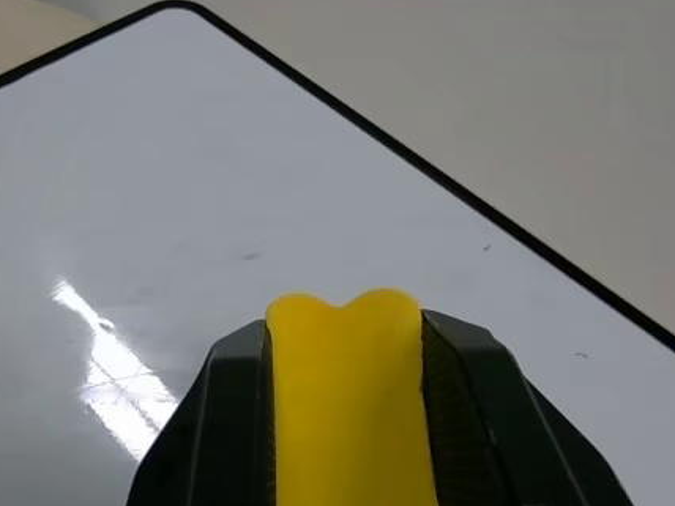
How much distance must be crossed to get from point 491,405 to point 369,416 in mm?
26

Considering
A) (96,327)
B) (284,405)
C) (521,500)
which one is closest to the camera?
(521,500)

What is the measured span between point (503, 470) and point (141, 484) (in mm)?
38

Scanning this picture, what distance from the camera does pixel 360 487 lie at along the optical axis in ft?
0.282

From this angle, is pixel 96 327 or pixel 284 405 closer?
pixel 284 405

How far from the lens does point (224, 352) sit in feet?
0.271

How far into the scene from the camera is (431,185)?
0.166 m

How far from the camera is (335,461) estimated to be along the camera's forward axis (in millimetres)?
88

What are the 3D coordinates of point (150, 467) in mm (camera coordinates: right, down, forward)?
(-20, 23, 64)

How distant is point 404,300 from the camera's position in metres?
0.106

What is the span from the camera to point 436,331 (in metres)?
0.092

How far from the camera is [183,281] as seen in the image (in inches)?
5.98

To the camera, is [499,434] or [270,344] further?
[270,344]

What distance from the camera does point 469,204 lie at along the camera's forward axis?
0.162 meters

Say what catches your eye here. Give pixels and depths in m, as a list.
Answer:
- yellow eraser (347, 443): 0.090 m

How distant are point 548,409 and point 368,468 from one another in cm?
2.8

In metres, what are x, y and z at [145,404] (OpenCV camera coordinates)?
(-0.042, 0.034, 0.133)
